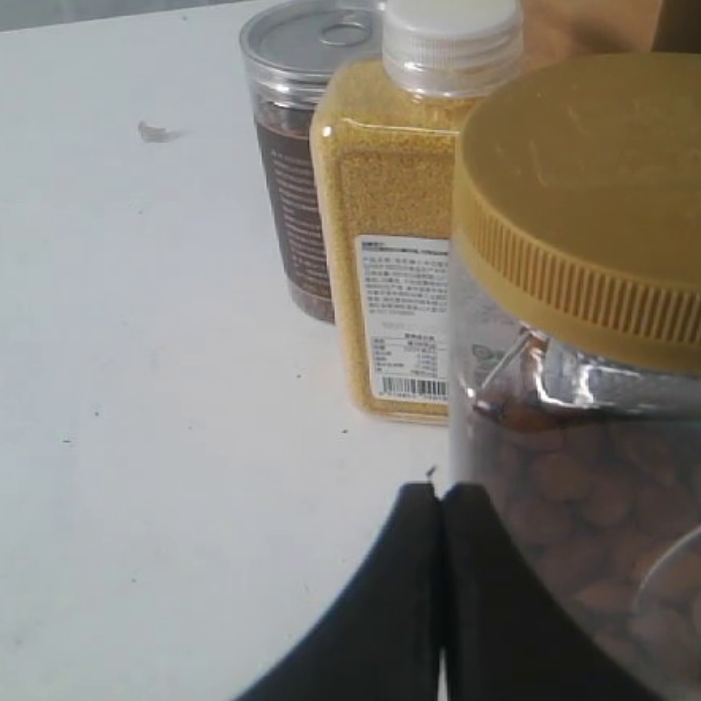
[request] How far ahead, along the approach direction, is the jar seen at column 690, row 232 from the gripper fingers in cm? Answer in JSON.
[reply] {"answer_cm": 3.0}
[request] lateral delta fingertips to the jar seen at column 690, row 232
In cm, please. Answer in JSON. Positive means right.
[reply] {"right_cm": 4.2}
